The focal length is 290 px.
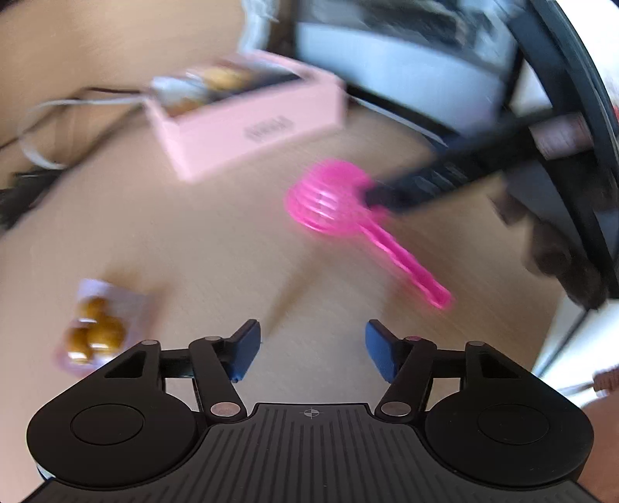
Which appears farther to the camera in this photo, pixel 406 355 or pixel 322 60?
pixel 322 60

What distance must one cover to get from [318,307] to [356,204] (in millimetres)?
85

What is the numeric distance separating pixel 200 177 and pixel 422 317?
0.24 meters

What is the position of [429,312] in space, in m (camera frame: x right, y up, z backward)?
(0.079, -0.034, -0.183)

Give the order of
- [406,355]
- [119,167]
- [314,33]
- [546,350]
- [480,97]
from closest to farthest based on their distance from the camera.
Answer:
[406,355]
[546,350]
[480,97]
[119,167]
[314,33]

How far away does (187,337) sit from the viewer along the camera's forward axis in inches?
6.63

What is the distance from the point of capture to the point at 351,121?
1.157ft

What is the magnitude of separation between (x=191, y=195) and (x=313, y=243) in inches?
5.11

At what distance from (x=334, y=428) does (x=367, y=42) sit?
1.301 feet

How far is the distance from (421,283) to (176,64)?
46.3 centimetres

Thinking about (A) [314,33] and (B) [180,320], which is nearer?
(B) [180,320]

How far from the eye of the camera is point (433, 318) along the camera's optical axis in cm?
18.1

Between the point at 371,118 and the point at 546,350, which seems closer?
the point at 546,350

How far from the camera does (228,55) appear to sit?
389 millimetres

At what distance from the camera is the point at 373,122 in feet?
1.16

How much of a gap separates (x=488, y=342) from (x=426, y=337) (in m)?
0.05

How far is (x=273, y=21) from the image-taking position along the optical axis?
14.43 inches

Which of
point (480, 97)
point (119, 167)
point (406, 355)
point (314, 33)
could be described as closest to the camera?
point (406, 355)

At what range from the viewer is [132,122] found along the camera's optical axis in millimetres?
363

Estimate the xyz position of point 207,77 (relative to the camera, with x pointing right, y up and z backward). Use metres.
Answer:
(-0.138, 0.247, -0.316)

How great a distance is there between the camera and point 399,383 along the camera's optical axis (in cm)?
7.3

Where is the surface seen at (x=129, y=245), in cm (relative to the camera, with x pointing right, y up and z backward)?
(-15.6, 1.5, -21.6)

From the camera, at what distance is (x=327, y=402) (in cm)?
14.6
